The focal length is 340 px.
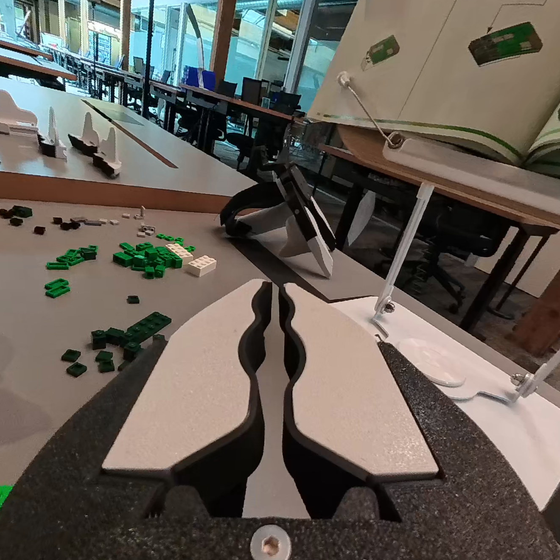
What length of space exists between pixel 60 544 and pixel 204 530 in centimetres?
2.3

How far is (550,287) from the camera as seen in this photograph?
1.951 m

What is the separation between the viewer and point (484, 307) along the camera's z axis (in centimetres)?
173.9

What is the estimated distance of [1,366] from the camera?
0.190 m

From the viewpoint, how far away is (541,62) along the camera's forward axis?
8.42 inches

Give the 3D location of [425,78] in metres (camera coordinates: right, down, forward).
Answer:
(0.101, -0.137, 0.255)

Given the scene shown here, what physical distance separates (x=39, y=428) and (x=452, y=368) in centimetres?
30.4

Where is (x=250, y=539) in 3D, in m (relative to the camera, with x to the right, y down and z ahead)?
(-0.004, 0.038, 0.047)

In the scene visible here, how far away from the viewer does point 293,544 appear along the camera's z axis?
4.6 cm

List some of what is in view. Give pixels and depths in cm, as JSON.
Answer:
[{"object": "open instruction booklet", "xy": [528, 36], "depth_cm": 21.8}]

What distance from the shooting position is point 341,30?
501.9 centimetres

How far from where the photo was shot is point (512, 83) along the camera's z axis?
0.219 m

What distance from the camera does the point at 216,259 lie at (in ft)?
1.324
